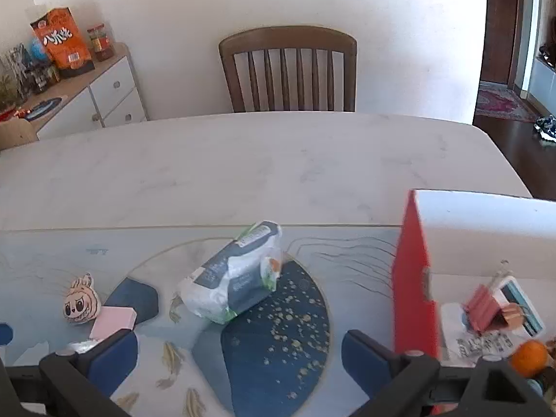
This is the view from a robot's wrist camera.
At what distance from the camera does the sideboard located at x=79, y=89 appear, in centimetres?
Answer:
Around 92.5 centimetres.
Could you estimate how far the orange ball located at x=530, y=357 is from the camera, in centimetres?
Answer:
22.5 centimetres.
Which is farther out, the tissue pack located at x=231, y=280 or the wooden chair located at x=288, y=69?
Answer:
The wooden chair, I'd say.
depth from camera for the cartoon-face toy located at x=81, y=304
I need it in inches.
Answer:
It's about 14.0 inches away.
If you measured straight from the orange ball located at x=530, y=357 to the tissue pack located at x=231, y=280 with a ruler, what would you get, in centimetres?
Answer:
Roughly 28.0 centimetres.
